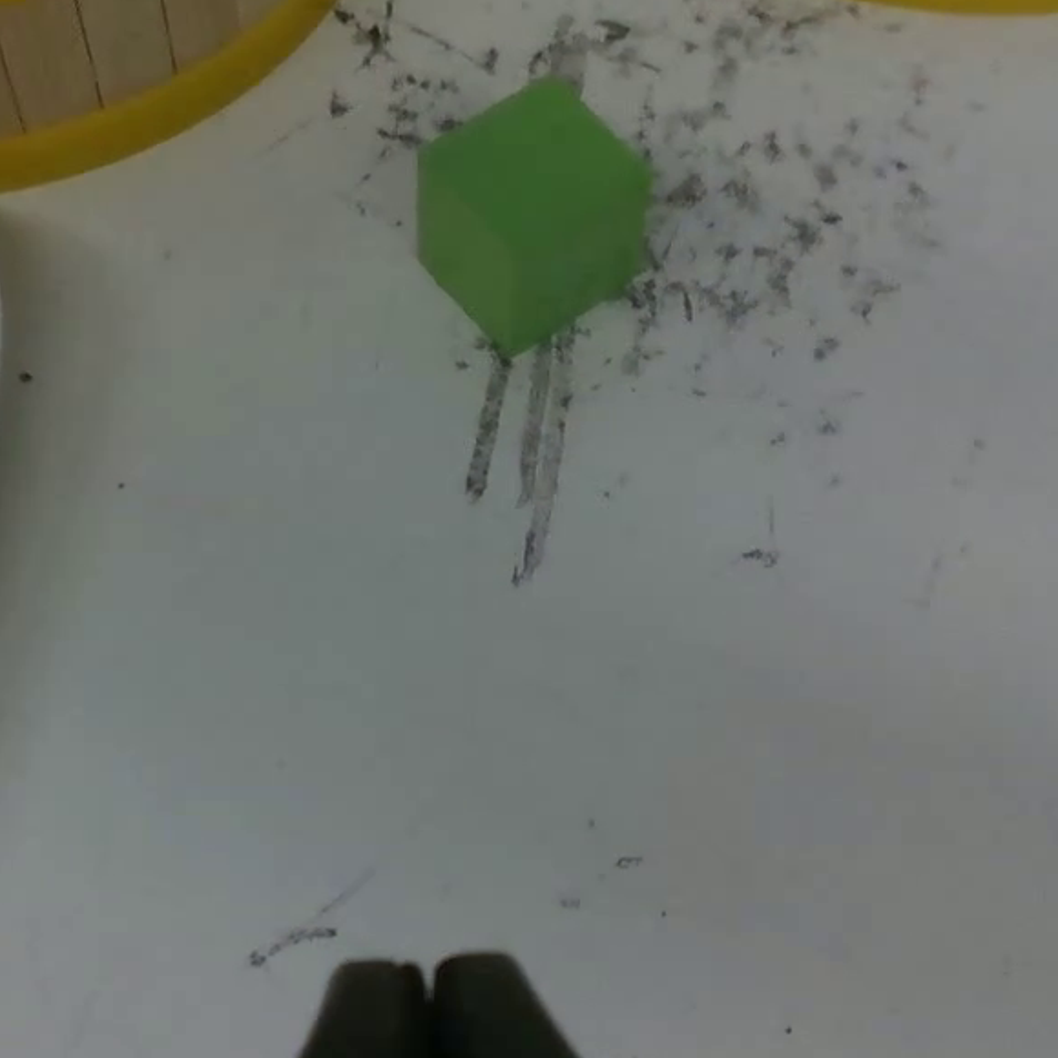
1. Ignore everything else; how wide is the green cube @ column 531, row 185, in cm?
~4.7cm
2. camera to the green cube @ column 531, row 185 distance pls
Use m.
~0.324m
